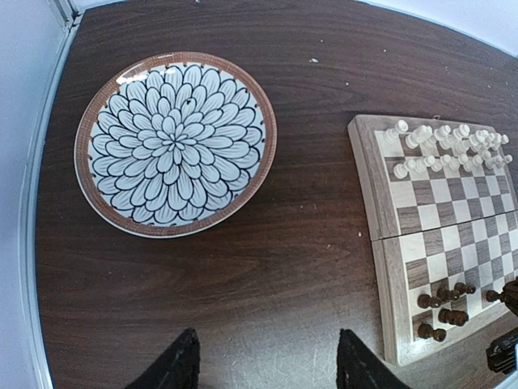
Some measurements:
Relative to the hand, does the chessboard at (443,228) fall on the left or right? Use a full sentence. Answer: For alignment with the chessboard at (443,228), the direction of travel is right.
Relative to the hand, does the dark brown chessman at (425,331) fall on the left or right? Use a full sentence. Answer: For alignment with the dark brown chessman at (425,331), the direction of travel is right.
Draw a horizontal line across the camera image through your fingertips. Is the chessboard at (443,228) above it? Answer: Yes.
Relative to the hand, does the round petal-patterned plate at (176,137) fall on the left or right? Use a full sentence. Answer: For alignment with the round petal-patterned plate at (176,137), the direction of travel is left.
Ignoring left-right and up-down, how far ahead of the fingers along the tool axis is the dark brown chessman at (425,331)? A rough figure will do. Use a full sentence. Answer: Projected onto the approach axis, the distance from the fingertips to the dark brown chessman at (425,331) comes to 10 centimetres.
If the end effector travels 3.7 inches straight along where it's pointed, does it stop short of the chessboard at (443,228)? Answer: yes
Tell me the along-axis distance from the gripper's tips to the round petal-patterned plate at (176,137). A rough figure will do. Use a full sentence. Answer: The approach depth from the fingertips to the round petal-patterned plate at (176,137) is about 21 centimetres.
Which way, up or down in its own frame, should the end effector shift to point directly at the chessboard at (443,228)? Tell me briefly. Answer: You'd move down.
